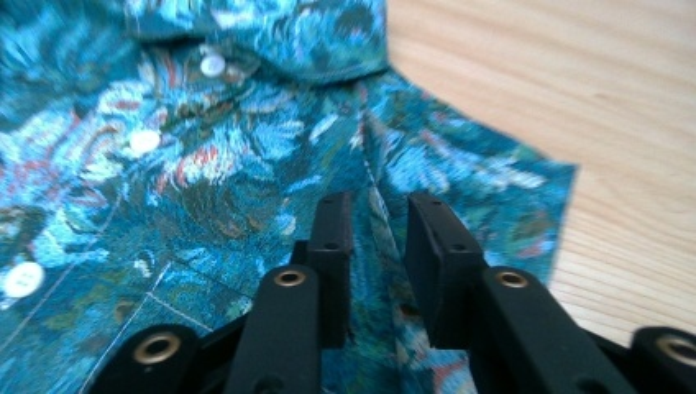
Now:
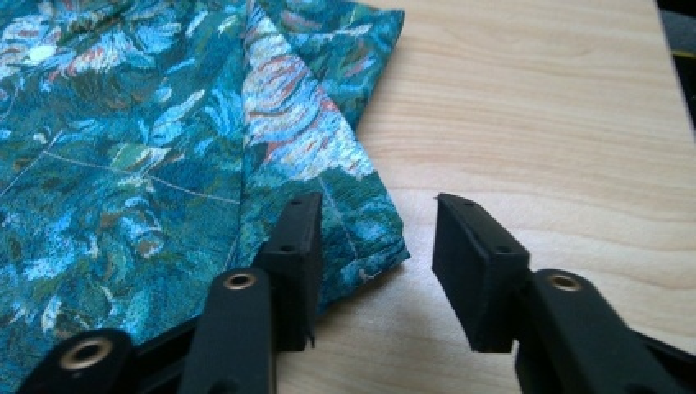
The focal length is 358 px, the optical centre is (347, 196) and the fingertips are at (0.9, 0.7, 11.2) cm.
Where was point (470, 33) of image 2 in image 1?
[631, 191]
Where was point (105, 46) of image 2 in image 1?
[220, 147]
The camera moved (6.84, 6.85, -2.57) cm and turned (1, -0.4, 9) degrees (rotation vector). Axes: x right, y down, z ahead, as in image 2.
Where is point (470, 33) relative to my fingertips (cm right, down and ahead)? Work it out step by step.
In image 1: (631, 191)
Lens distortion: small
Without the rotation = (631, 191) rotated by (-1, 0.4, -9) degrees = (631, 152)
Parallax in x = 631 - 470 = 161 px
Pixels from centre = 631 - 347 = 284 px
Depth = (focal length · move right - pixels from centre · move ahead) / parallax = (358 · 6.84 - 284 · (-2.57)) / 161 = (2448.72 - (-729.88)) / 161 = 3178.6 / 161 = 19.7 cm
Right of the camera = (x - centre x) · depth / focal length = (470 - 347) · 19.7 / 358 = 6.8 cm
Down from the camera = (y - centre y) · depth / focal length = (33 - 196) · 19.7 / 358 = -9.0 cm
Offset = (right, down, depth) - fingertips = (6.8, -9.0, 19.7) - (0.9, 0.7, 11.2) = (5.9, -9.7, 8.5) cm
Would closing now pinch that exact spot? no
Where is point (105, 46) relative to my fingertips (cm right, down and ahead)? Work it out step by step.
In image 1: (220, 147)
Lens distortion: small
Without the rotation = (220, 147) rotated by (-1, 0.4, -9) degrees = (217, 174)
Parallax in y = 174 - 46 = 128 px
Pixels from centre = 174 - 196 = -22 px
Depth = (focal length · move down - pixels from centre · move ahead) / parallax = (358 · 6.85 - (-22) · (-2.57)) / 128 = (2452.3 - 56.54) / 128 = 2395.76 / 128 = 18.7 cm
Right of the camera ≈ -12.8 cm
Down from the camera ≈ -7.9 cm
Offset = (right, down, depth) - fingertips = (-12.8, -7.9, 18.7) - (0.9, 0.7, 11.2) = (-13.7, -8.6, 7.5) cm
Would closing now pinch that exact spot? no
